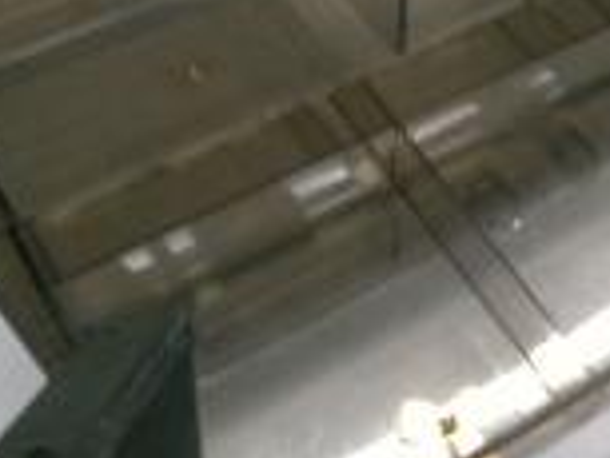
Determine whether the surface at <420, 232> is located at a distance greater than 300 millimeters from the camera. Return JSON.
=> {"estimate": false}
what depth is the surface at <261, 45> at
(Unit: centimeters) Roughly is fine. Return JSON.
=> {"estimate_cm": 14}
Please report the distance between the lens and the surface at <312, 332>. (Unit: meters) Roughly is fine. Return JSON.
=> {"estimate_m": 0.21}
